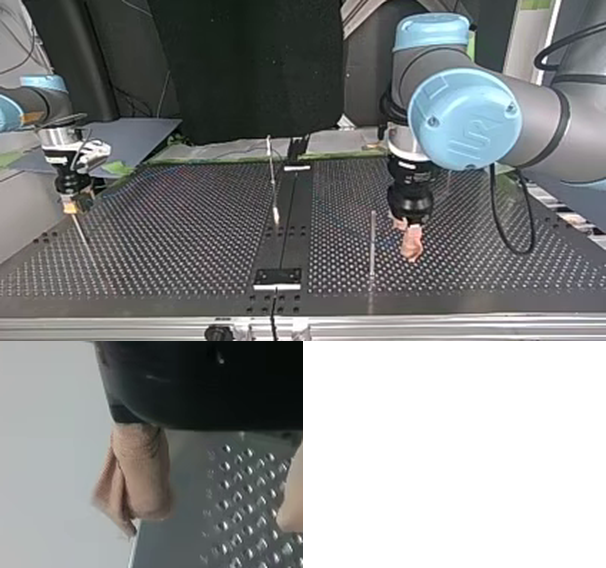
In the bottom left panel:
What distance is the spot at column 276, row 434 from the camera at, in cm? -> 40.6 cm
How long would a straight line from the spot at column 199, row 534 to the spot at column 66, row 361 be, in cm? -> 23.1 cm
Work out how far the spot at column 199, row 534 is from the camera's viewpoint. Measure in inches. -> 13.1 in
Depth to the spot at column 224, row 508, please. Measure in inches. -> 13.8 in
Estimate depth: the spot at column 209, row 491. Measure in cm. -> 36.1 cm
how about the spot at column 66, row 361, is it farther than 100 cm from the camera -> no
